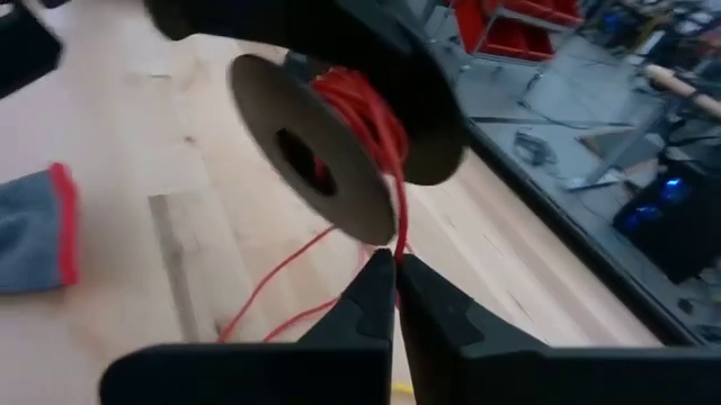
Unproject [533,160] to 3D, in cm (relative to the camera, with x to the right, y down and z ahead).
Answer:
(111.8, -28.7, 237.0)

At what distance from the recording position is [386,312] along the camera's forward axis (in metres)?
0.069

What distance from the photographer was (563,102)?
3424mm

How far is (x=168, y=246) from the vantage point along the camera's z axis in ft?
0.716

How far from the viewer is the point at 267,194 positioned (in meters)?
0.278

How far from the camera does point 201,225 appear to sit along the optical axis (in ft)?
0.779

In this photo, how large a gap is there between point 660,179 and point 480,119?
1086 millimetres

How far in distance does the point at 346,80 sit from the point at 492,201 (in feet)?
1.061

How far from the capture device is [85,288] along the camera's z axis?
186 mm

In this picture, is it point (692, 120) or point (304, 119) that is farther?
point (692, 120)

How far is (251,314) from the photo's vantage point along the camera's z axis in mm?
207

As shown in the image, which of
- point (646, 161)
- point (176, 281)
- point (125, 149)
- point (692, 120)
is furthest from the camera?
point (646, 161)

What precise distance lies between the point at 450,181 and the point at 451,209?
4.7cm

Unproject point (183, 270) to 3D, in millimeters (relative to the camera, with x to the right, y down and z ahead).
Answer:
(-104, 39, 211)

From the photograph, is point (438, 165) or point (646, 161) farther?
point (646, 161)

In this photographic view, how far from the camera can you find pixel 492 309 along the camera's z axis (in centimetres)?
27.6

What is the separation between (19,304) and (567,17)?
12.167 ft
